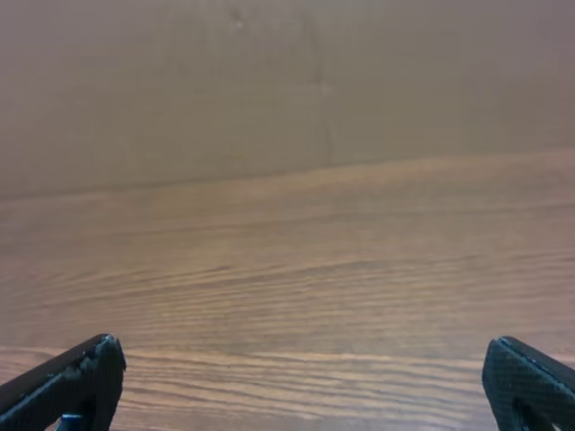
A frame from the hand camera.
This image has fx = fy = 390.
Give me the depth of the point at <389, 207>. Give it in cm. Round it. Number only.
48
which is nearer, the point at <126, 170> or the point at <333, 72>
point at <333, 72>
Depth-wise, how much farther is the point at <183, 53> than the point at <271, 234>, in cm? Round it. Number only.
10
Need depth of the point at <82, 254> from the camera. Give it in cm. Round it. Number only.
55
